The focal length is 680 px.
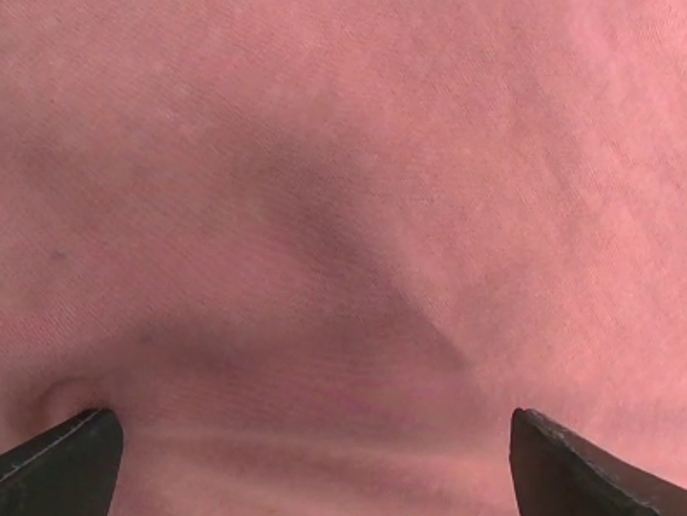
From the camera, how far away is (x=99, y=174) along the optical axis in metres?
0.138

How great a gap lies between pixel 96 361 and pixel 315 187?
0.061 m

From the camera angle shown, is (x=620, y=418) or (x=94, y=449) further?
(x=620, y=418)

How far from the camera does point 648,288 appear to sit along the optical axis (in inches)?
6.80

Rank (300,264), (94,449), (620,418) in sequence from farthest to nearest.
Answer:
(620,418)
(300,264)
(94,449)

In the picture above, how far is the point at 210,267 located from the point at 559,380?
0.094 meters

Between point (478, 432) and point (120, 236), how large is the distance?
0.329 ft

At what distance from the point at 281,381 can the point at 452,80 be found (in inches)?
3.07

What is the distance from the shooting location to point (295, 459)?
0.535 feet

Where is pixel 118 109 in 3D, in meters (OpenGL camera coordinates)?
(-0.045, 0.029, -0.136)

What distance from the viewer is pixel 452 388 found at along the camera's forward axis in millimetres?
167

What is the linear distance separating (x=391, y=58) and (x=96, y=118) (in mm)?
62

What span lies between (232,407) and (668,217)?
117 mm

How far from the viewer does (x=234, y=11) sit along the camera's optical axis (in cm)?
13.7

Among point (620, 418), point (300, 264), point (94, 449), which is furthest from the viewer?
point (620, 418)

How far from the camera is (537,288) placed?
6.53 inches

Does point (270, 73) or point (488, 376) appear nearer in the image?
point (270, 73)

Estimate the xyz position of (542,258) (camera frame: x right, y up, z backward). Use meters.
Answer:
(0.048, 0.000, -0.164)

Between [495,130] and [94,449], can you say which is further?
[495,130]

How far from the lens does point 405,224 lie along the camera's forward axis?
155mm

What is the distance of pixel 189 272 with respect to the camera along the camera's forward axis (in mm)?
147

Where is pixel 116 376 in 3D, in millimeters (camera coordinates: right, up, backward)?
(-50, -26, -149)

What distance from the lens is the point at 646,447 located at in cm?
18.5
